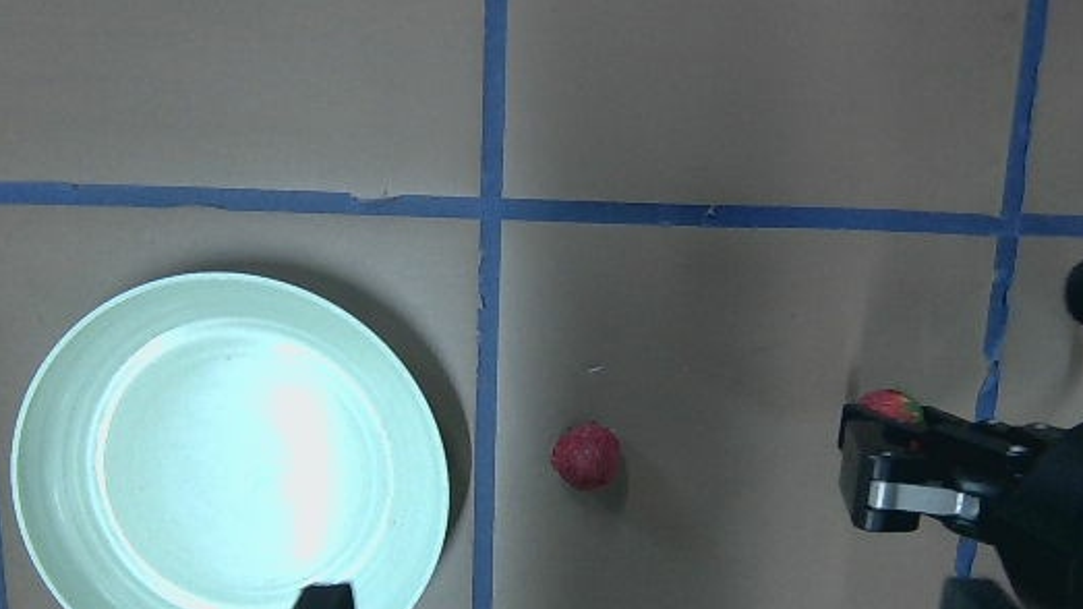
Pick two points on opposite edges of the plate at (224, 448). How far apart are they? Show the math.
Actual span ~ 19.3 cm
Opposite edges: (24, 534), (432, 418)
Span in the image = sqrt((432 - 24)**2 + (534 - 418)**2) = 424 px
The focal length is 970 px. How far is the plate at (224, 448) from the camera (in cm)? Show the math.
Depth = focal length * actual span / span in the image = 970 * 19.3 / 424 = 44.2 cm
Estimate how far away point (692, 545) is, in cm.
47.3
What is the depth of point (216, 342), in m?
0.441
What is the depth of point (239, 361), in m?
0.445
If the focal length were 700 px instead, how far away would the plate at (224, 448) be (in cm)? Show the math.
Depth = focal length * actual span / span in the image = 700 * 19.3 / 424 = 31.9 cm
